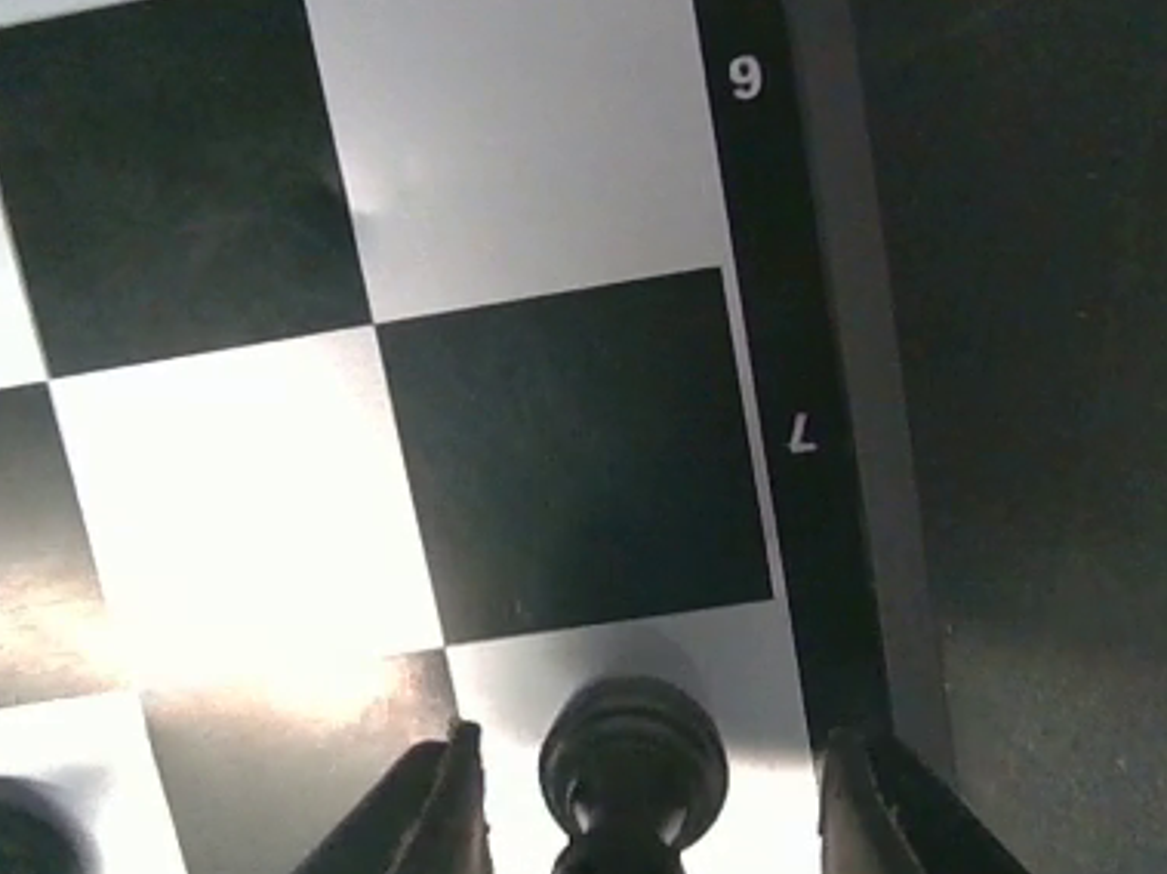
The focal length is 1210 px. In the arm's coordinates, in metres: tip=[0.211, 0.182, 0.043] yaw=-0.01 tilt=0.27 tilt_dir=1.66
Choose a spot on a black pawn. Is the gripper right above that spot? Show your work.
Black pawn: pixel (635, 761)
Going straight down, the gripper lands at: (653, 801)
Error right in the image ≈ -0.002 m
Error up in the image ≈ -0.003 m
Image right, in the arm's axes = (cos(yaw), sin(yaw)) = (cos(-0.01), sin(-0.01)) = (1.000, -0.010)
Image up, in the arm's axes = (-sin(yaw), cos(yaw)) = (0.010, 1.000)
Move = error right · image right + error up · image up = -0.002 · (1.000, -0.010) + (-0.003) · (0.010, 1.000) = (-0.002, -0.003) m
New position = tip + move = (0.211, 0.182) + (-0.002, -0.003) = (0.209, 0.179) m
Distance to move = √((-0.002)² + (-0.003)²) = 0.004 m
Lined up (within 0.02 m)? 0.004 < 0.02, so yes
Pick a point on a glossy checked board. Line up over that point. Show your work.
Glossy checked board: pixel (238, 315)
Going straight down, the gripper lands at: (653, 801)
Error right in the image ≈ -0.038 m
Error up in the image ≈ 0.037 m
Image right, in the arm's axes = (cos(yaw), sin(yaw)) = (cos(-0.01), sin(-0.01)) = (1.000, -0.010)
Image up, in the arm's axes = (-sin(yaw), cos(yaw)) = (0.010, 1.000)
Move = error right · image right + error up · image up = -0.038 · (1.000, -0.010) + 0.037 · (0.010, 1.000) = (-0.038, 0.037) m
New position = tip + move = (0.211, 0.182) + (-0.038, 0.037) = (0.173, 0.219) m
Distance to move = √((-0.038)² + 0.037²) = 0.053 m
Lined up before moving (within 0.02 m)? 0.053 ≥ 0.02, so no
